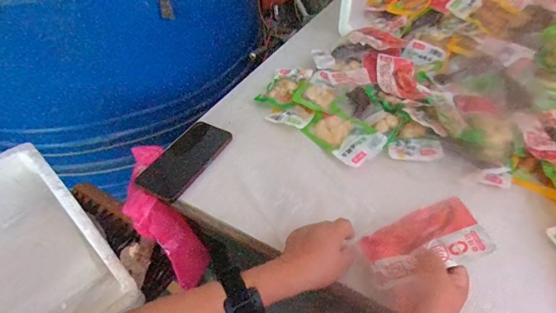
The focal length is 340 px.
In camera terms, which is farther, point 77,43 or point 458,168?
point 77,43

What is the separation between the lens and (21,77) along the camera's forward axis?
619 millimetres

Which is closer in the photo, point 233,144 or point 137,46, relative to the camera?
point 233,144

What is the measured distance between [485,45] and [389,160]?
1.096 ft

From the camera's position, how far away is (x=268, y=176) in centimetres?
52.7

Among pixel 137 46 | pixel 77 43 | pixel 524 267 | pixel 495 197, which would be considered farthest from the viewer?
pixel 137 46

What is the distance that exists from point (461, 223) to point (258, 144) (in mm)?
324

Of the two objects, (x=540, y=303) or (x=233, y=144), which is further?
(x=233, y=144)

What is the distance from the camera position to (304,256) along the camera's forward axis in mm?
383

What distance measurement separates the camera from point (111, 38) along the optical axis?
748mm

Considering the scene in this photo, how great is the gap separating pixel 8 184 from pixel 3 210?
5.1cm

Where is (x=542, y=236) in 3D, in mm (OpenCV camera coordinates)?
(359, 108, 462)

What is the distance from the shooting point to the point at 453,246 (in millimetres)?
378

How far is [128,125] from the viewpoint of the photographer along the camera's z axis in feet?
2.924

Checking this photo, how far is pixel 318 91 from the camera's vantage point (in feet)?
2.104

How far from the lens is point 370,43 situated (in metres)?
0.716

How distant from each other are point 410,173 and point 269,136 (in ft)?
0.771

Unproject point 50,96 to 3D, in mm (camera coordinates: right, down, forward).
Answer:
(-472, -125, 707)

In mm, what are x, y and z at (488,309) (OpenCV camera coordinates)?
(252, 183, 408)

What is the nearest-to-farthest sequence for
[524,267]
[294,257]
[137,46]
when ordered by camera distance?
1. [294,257]
2. [524,267]
3. [137,46]

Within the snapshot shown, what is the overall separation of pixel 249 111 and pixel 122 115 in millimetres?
405

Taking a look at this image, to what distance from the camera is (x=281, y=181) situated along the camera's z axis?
518 mm

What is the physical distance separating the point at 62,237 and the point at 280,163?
1.393ft
